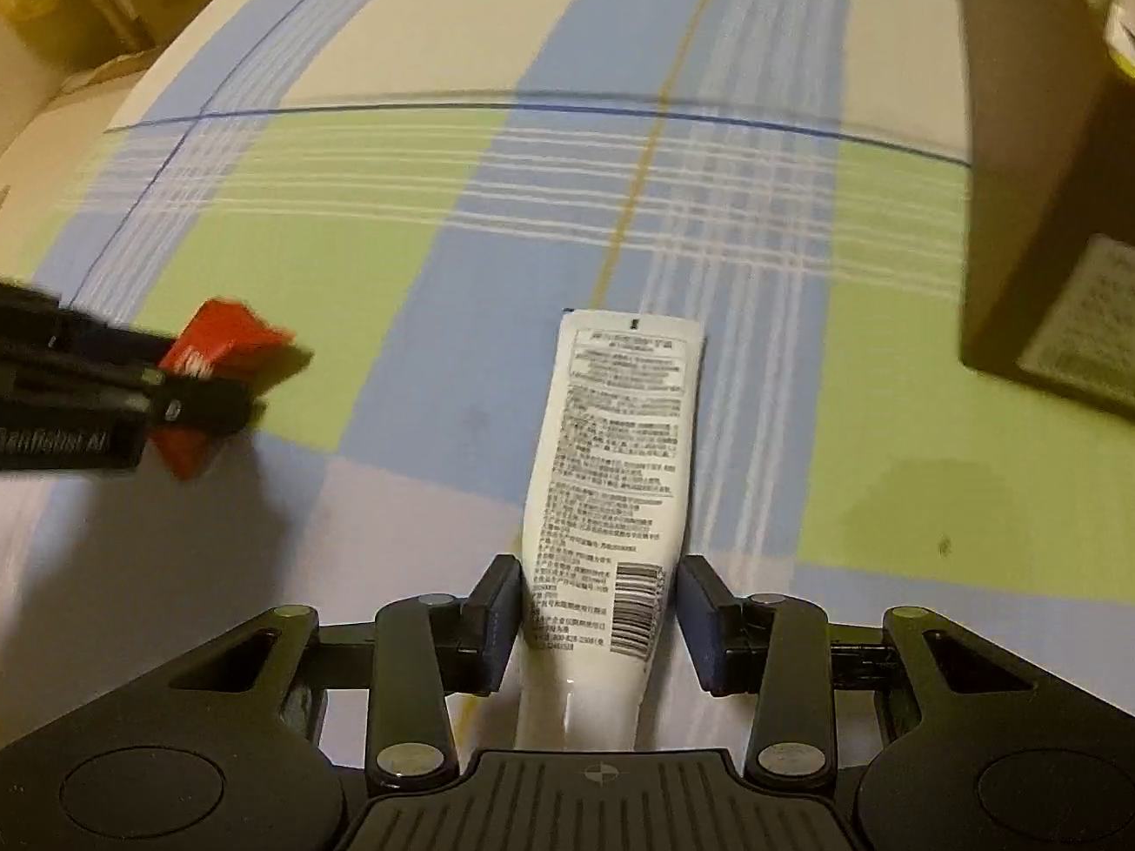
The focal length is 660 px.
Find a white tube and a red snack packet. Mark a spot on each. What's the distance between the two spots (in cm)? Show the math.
White tube: pixel (609, 483), depth: about 15.8 cm
Red snack packet: pixel (222, 342), depth: about 19.8 cm
Gap in the image plane: about 14.0 cm
Depth gap = 19.8 - 15.8 = 4.0 cm
Straight-line distance = sqrt(gap in the image plane^2 + depth gap^2) = sqrt(14.0^2 + 4.0^2) = 14.6 cm
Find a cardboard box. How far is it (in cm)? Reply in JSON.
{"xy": [1131, 278], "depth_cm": 12.1}
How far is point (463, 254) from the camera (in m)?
0.232
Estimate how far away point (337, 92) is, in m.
0.297
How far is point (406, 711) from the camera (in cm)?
6.7
